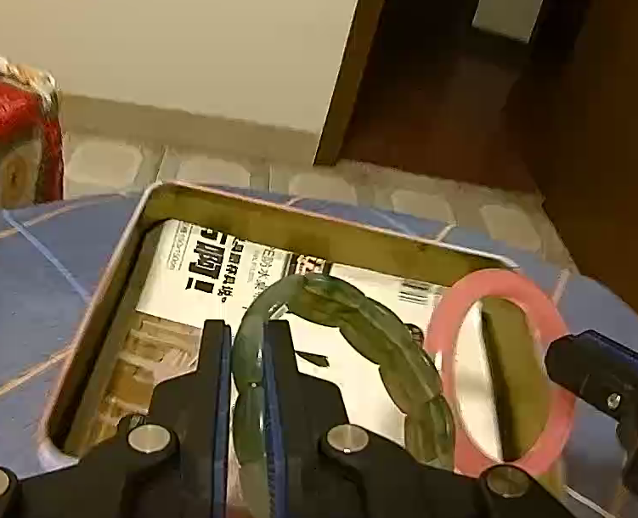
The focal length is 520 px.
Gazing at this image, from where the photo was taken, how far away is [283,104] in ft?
4.545

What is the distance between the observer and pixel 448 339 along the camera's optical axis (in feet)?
0.586

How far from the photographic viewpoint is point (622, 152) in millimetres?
1303

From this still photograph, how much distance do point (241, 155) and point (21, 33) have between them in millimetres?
719

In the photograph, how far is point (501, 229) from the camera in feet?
4.941

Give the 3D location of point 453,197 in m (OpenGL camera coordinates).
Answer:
(0.418, 0.181, -1.575)

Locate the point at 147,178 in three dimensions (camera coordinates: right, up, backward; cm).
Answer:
(-44.4, 20.6, -129.5)

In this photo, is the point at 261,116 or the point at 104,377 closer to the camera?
the point at 104,377

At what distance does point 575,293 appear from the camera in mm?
338

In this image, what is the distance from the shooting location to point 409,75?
2.252 meters

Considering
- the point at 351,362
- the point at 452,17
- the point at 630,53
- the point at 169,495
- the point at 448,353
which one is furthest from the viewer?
the point at 452,17

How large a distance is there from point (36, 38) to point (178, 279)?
49.44 inches

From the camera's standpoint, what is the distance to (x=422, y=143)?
1792 millimetres

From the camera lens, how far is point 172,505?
7.0 cm

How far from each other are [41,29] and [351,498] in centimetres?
142.7

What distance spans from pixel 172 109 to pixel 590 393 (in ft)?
4.493

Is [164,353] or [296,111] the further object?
[296,111]
